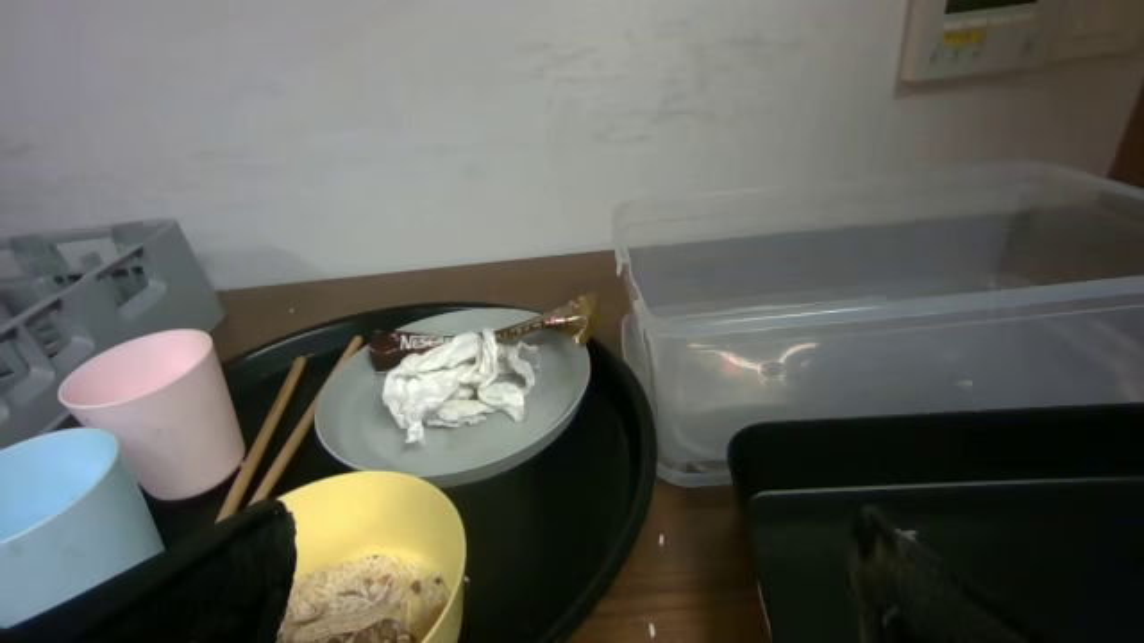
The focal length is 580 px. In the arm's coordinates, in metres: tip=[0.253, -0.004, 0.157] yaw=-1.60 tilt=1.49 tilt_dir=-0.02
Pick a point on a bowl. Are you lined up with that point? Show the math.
Bowl: pixel (386, 526)
Where the gripper would land if it went straight down: below the image
Error right in the image ~ -0.107 m
Error up in the image ~ 0.132 m
Image right, in the arm's axes = (cos(yaw), sin(yaw)) = (cos(-1.60), sin(-1.60)) = (-0.029, -1.000)
Image up, in the arm's axes = (-sin(yaw), cos(yaw)) = (1.000, -0.029)
Move = error right * image right + error up * image up = -0.107 * (-0.029, -1.000) + 0.132 * (1.000, -0.029) = (0.135, 0.103) m
New position = tip + move = (0.253, -0.004) + (0.135, 0.103) = (0.388, 0.099) m
Length of the move = sqrt(0.135**2 + 0.103**2) = 0.170 m
Lined up (within 0.02 m)? 0.170 >= 0.02, so no
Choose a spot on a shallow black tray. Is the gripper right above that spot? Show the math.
Shallow black tray: pixel (930, 483)
Where the gripper would land if it went straight down: below the image
Error right in the image ~ 0.172 m
Error up in the image ~ 0.159 m
Image right, in the arm's axes = (cos(yaw), sin(yaw)) = (cos(-1.60), sin(-1.60)) = (-0.029, -1.000)
Image up, in the arm's axes = (-sin(yaw), cos(yaw)) = (1.000, -0.029)
Move = error right * image right + error up * image up = 0.172 * (-0.029, -1.000) + 0.159 * (1.000, -0.029) = (0.154, -0.177) m
New position = tip + move = (0.253, -0.004) + (0.154, -0.177) = (0.407, -0.181) m
Length of the move = sqrt(0.154**2 + (-0.177)**2) = 0.235 m
Lined up (within 0.02 m)? 0.235 >= 0.02, so no
